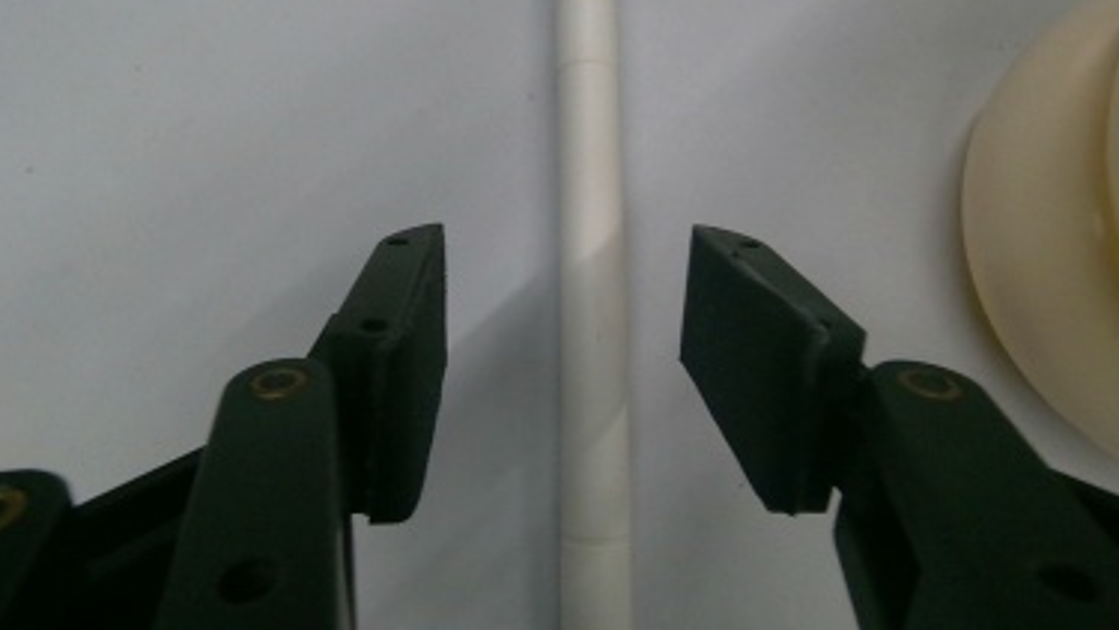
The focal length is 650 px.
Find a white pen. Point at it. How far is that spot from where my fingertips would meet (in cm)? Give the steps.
Where the fingertips would meet: at (582, 283), depth ~ 11.2 cm
White pen: at (592, 315), depth ~ 12.6 cm
Ahead = object depth - fingertip depth = 12.6 - 11.2 = 1.4 cm
Right of the fingertips ~ 0.3 cm
Down from the fingertips ~ 0.6 cm
Straight-line distance = sqrt(ahead**2 + right**2 + down**2) = sqrt(1.4**2 + 0.3**2 + 0.6**2) = 1.6 cm
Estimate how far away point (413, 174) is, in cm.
13.5
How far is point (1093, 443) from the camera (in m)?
0.127
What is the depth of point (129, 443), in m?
0.126
